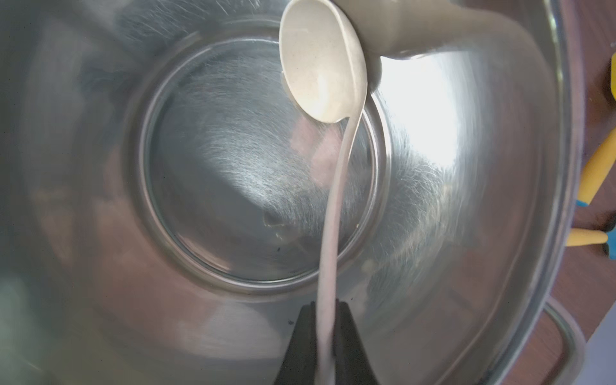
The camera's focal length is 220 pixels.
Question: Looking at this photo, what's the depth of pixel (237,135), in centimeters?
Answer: 15.7 centimeters

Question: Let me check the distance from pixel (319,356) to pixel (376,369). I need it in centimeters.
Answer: 8.7 centimeters

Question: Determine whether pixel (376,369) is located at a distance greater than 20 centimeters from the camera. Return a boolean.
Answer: False

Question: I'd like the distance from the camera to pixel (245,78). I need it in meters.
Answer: 0.153 meters

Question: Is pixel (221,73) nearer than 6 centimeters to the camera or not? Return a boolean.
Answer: False

